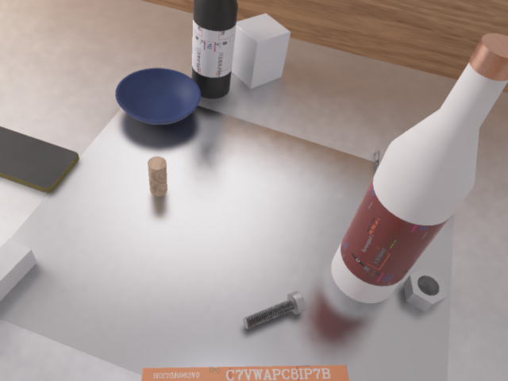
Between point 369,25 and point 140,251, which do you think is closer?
point 140,251

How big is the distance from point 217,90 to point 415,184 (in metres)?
0.399

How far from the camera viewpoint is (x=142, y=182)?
57.1 cm

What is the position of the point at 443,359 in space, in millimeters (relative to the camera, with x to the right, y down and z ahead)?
(197, 177, 470)

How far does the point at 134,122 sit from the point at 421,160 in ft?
1.380

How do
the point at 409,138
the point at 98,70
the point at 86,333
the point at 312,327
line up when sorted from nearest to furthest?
the point at 409,138
the point at 86,333
the point at 312,327
the point at 98,70

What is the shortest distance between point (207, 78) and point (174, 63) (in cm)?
10.7

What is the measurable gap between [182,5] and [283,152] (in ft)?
1.658

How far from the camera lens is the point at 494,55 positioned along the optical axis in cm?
28.9

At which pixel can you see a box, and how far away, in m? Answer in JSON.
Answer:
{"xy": [259, 50], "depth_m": 0.671}

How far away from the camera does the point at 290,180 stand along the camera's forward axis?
0.605m

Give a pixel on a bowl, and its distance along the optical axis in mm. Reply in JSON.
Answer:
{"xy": [158, 95], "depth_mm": 676}

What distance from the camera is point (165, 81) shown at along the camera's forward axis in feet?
2.237

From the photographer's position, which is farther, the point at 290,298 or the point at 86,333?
the point at 290,298

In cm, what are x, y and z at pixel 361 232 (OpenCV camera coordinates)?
(10.4, 4.0, 43.8)

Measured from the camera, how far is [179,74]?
676mm

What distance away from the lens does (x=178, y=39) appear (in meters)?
0.785

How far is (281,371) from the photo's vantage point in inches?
16.01

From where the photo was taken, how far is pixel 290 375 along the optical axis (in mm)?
406
